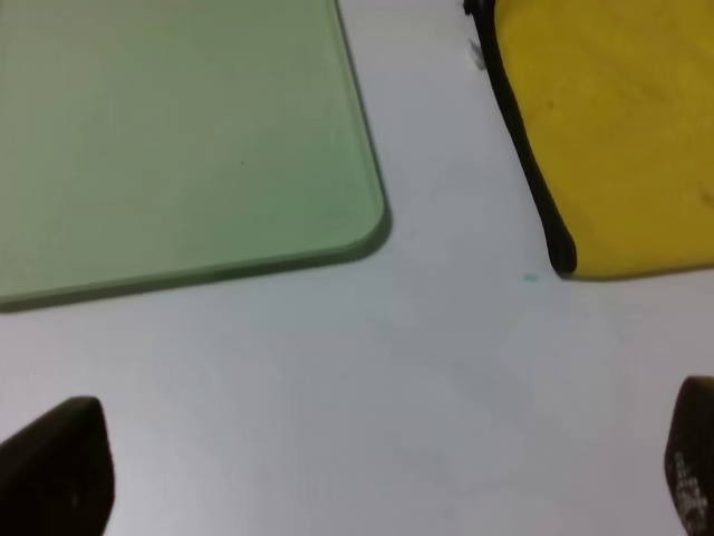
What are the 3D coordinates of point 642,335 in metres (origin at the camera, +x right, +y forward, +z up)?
(0.160, 0.383, -0.040)

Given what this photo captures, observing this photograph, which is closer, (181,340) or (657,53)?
(181,340)

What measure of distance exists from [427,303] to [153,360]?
0.519ft

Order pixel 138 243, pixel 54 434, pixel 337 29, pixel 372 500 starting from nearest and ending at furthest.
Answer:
pixel 54 434 → pixel 372 500 → pixel 138 243 → pixel 337 29

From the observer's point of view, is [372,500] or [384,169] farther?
[384,169]

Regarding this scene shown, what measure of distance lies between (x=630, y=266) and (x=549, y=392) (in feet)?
0.32

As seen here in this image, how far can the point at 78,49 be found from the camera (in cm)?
51.4

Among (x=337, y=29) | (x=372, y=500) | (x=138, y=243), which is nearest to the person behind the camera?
(x=372, y=500)

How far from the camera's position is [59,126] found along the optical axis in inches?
18.58

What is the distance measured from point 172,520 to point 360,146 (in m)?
0.26

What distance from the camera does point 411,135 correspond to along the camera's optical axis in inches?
18.45

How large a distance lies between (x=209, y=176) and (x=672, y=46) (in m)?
0.35

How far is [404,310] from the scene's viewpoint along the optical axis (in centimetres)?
39.4

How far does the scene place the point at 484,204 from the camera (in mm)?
435

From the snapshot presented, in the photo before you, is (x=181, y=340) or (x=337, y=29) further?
(x=337, y=29)

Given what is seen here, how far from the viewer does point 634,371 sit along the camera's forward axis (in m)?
0.37

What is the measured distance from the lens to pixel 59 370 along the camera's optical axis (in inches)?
14.75

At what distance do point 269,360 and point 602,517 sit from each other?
0.613 feet

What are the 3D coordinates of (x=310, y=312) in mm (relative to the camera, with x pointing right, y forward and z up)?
(-26, 393, -27)

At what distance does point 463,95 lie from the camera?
489mm

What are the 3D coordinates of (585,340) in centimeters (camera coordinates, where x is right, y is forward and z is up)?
(12.9, 38.2, -4.2)

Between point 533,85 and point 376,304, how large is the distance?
0.703 feet

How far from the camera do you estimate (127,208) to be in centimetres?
43.4
